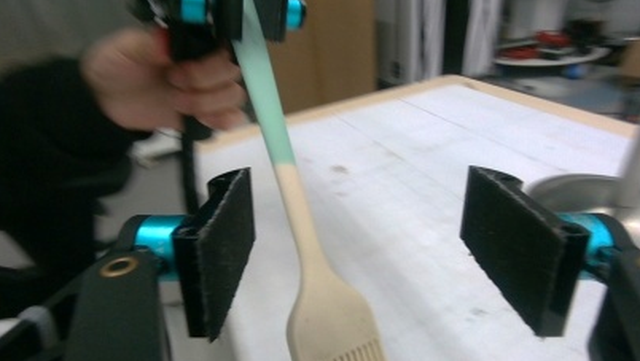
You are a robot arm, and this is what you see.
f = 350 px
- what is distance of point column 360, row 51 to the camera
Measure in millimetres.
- I'd estimate 1931 mm.
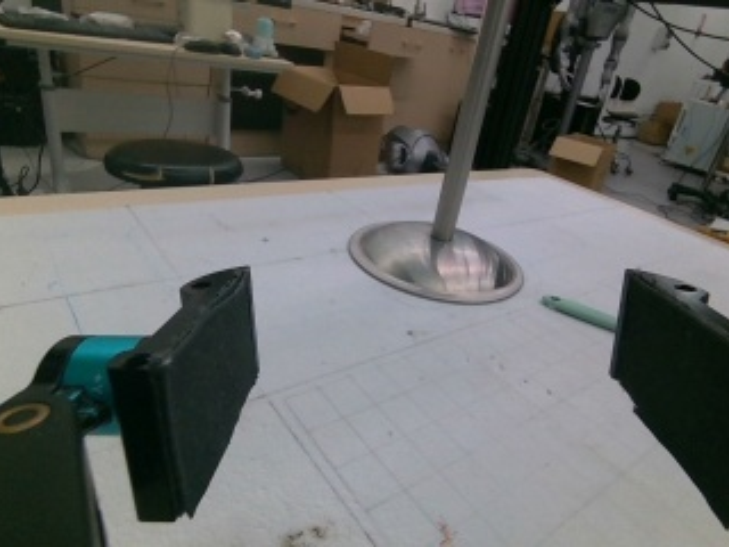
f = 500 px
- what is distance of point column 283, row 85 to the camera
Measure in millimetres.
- I'd estimate 2524 mm.
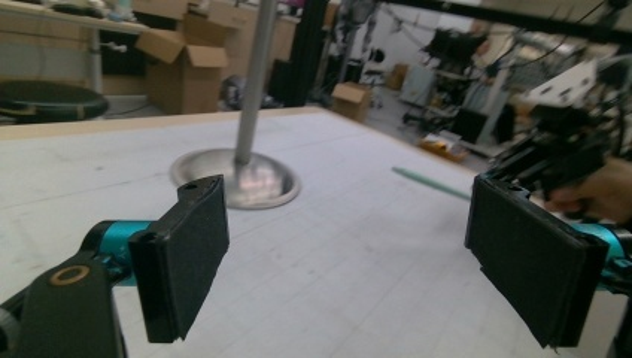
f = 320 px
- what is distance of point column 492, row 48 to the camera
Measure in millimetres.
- I'd estimate 3465 mm.
